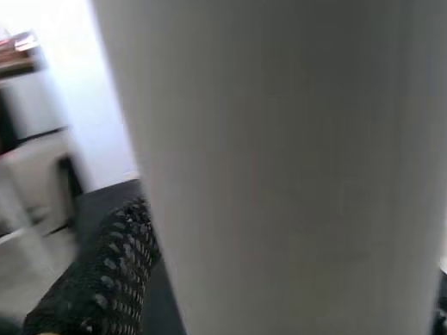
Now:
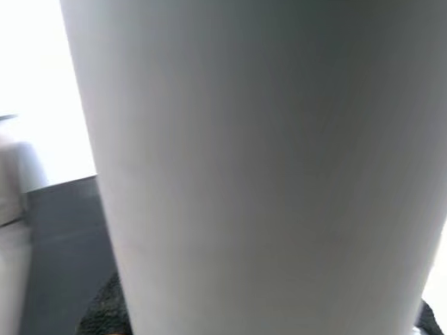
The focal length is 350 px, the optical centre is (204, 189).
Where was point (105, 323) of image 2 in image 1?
on the gripper
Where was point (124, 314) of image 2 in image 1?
on the gripper
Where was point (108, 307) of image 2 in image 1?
on the gripper
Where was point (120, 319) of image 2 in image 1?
on the gripper
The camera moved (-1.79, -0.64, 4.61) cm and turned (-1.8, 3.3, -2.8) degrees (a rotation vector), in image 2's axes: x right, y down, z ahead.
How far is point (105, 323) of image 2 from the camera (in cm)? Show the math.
Match in image 1: it moves with the camera, so can't triangulate
Depth ≈ 6.5 cm
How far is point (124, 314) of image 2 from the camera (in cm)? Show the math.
Match in image 1: it moves with the camera, so can't triangulate
Depth ≈ 6.7 cm
